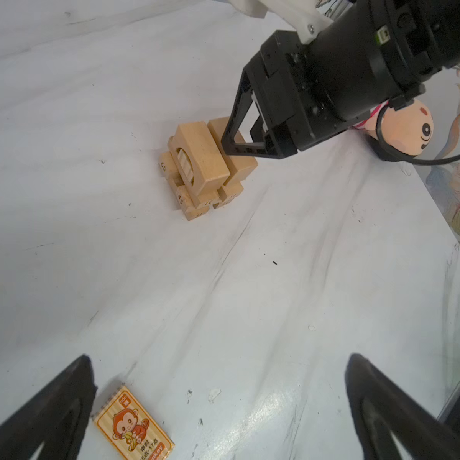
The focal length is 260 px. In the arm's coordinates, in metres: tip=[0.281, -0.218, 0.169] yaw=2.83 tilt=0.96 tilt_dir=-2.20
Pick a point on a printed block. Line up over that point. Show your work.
Printed block: pixel (133, 427)
Going straight down, the gripper lands at: (145, 360)
Offset right in the picture ≈ -0.006 m
Offset up in the picture ≈ -0.042 m
Picture right, in the arm's axes = (cos(yaw), sin(yaw)) = (cos(2.83), sin(2.83)) = (-0.952, 0.307)
Picture up, in the arm's axes = (-sin(yaw), cos(yaw)) = (-0.307, -0.952)
Move = offset right * picture right + offset up * picture up = -0.006 * (-0.952, 0.307) + (-0.042) * (-0.307, -0.952) = (0.019, 0.038) m
Target = tip + move = (0.281, -0.218) + (0.019, 0.038) = (0.300, -0.180) m
Length of the move = sqrt(0.019^2 + 0.038^2) = 0.042 m
Lined up before the move (within 0.02 m)? 0.042 >= 0.02, so no
